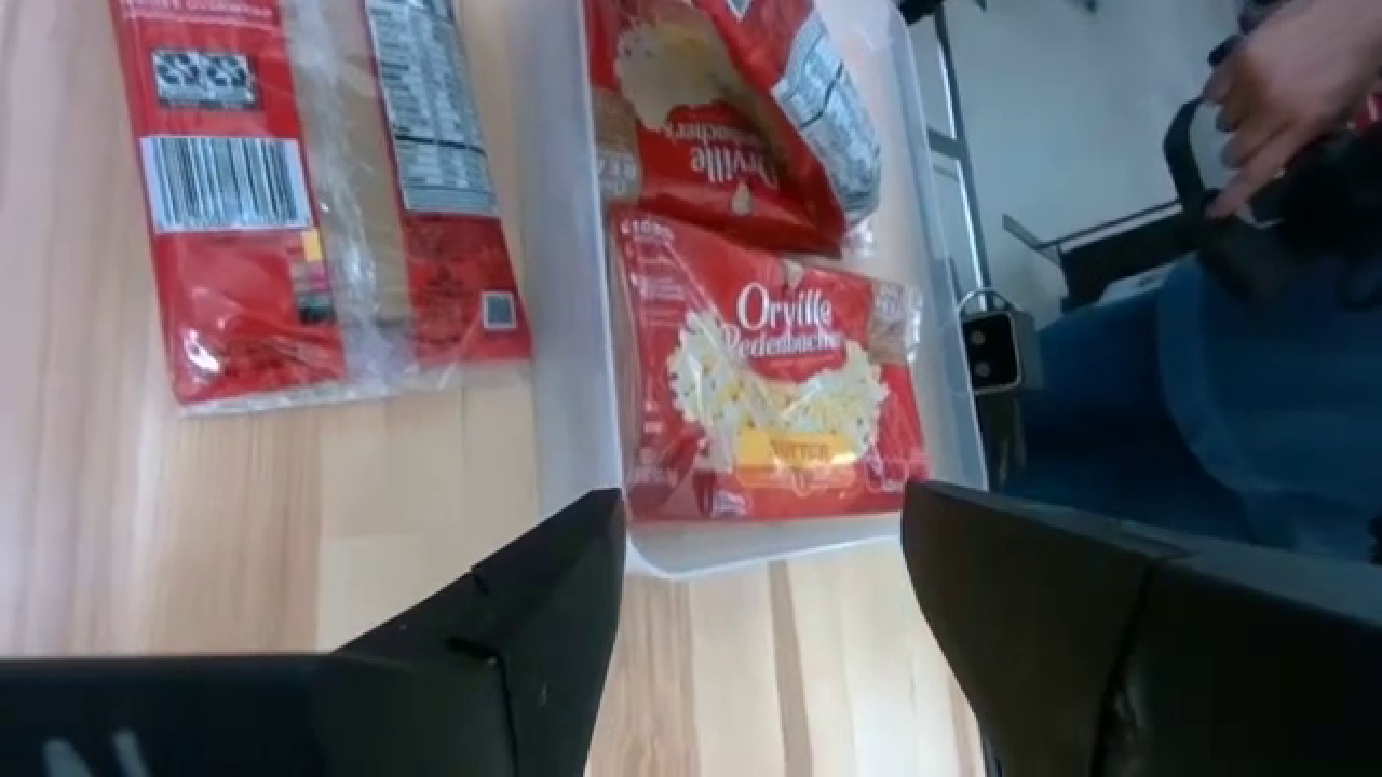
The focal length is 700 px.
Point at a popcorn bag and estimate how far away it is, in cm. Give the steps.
Pixel: (333, 273)
Endpoints: (150, 213), (487, 160)
Size in the image = √((487 - 150)² + (213 - 160)²) = 341 px
Actual size ≈ 10.8 cm
Depth = focal length × actual size / size in the image = 700 × 10.8 / 341 = 22.2 cm
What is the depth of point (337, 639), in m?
0.219
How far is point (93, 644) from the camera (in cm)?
18.2
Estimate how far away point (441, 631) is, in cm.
6.5
